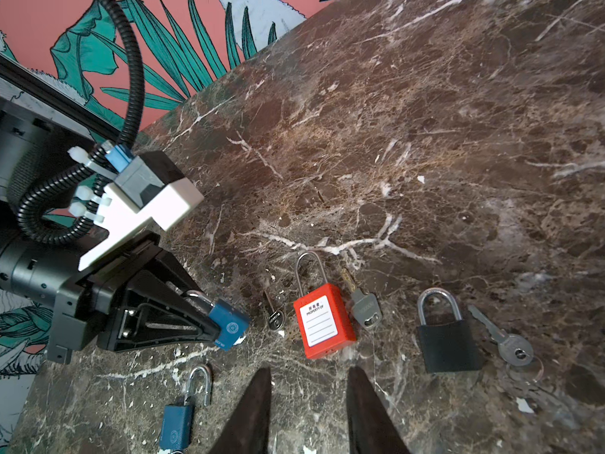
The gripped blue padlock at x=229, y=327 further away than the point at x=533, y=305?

yes

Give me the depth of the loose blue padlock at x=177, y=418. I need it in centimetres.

25.6 centimetres

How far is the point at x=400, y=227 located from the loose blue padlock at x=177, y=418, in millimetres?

282 millimetres

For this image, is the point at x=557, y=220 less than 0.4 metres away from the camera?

yes

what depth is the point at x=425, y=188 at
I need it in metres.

0.215 metres

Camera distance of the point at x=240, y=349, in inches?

10.2 inches

